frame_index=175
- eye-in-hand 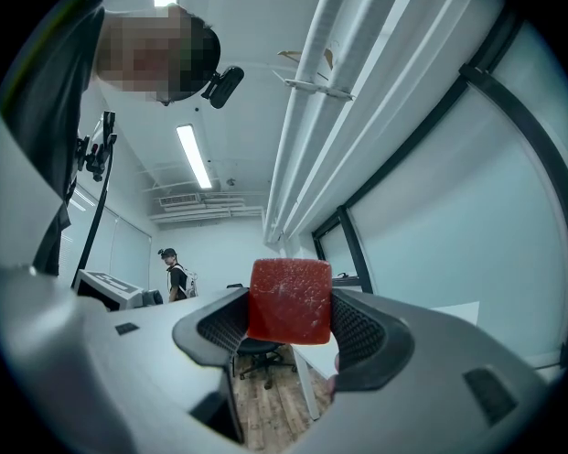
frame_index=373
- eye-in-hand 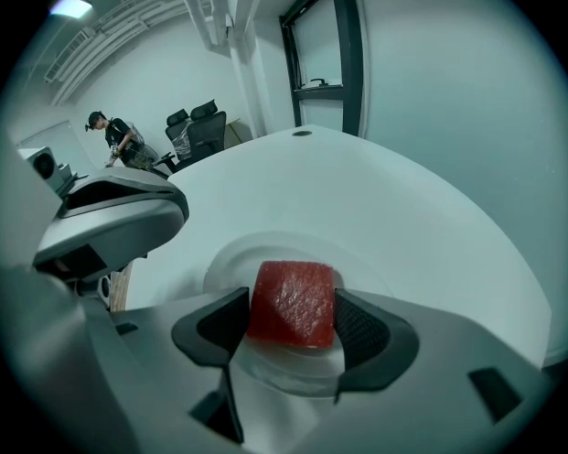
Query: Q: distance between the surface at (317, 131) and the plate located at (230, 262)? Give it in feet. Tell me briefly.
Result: It's about 1.6 feet.
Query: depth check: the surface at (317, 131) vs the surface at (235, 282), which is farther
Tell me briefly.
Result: The farther one is the surface at (317, 131).
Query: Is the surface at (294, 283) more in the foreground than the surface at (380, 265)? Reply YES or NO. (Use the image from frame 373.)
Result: YES
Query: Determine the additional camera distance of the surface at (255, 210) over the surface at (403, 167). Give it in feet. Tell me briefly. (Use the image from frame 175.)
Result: It's 7.4 feet deeper.
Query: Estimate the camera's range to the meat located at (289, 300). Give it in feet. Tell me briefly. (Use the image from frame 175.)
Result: It's 0.3 feet away.
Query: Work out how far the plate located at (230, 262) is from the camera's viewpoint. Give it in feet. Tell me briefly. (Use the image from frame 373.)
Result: It's roughly 0.5 feet from the lens.
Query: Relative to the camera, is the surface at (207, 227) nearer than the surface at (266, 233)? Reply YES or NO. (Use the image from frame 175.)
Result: NO
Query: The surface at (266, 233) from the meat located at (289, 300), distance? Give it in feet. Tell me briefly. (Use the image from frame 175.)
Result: roughly 8.4 feet
